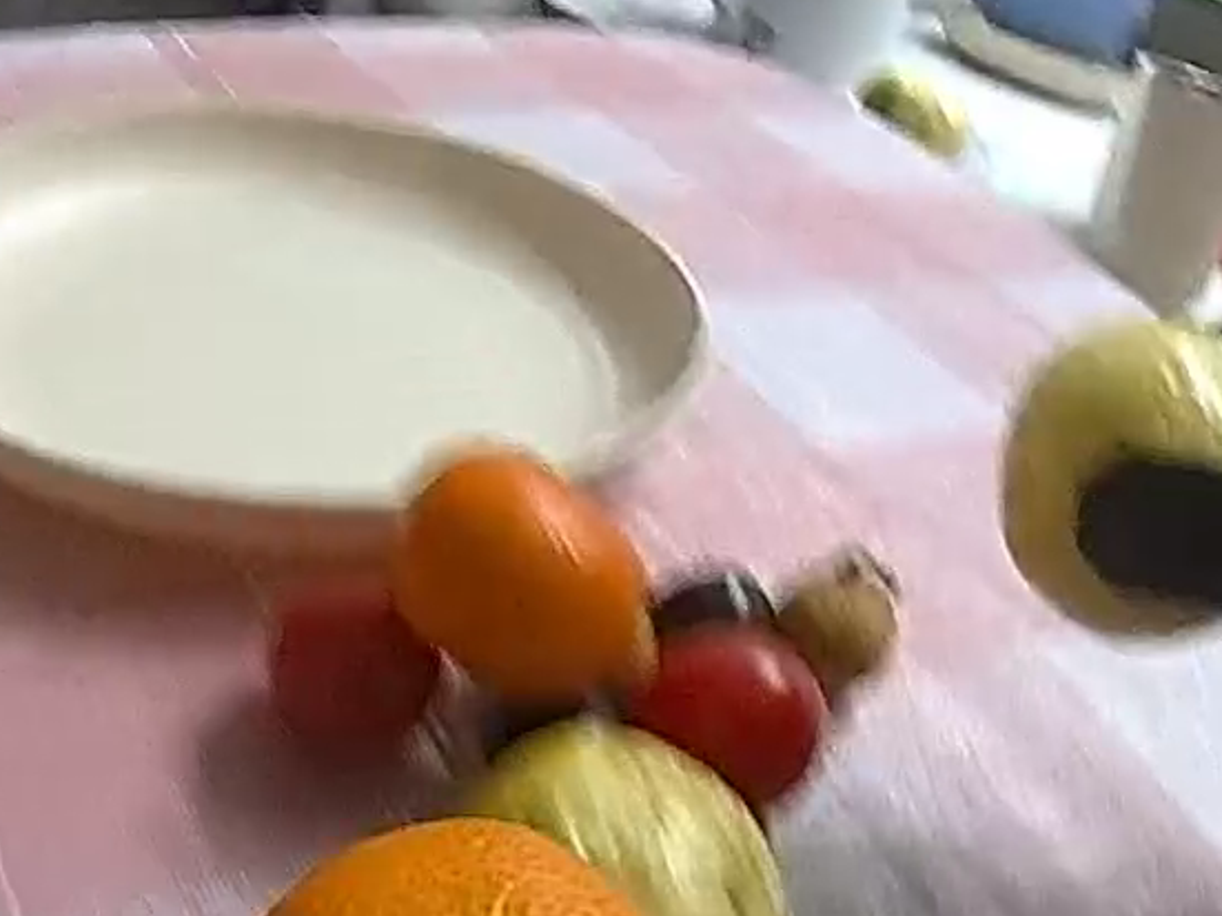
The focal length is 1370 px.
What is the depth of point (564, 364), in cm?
36.9
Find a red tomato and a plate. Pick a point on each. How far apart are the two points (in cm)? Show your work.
Red tomato: at (739, 704), depth ≈ 23.1 cm
Plate: at (185, 322), depth ≈ 35.6 cm
Difference in the image plane ≈ 15.7 cm
Depth difference = 35.6 - 23.1 = 12.5 cm
Straight-line distance = sqrt(difference in the image plane^2 + depth difference^2) = sqrt(15.7^2 + 12.5^2) = 20.1 cm
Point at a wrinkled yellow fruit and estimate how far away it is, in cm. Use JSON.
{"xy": [1134, 382], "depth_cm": 19.3}
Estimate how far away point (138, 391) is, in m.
0.327
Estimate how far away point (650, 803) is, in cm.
19.0
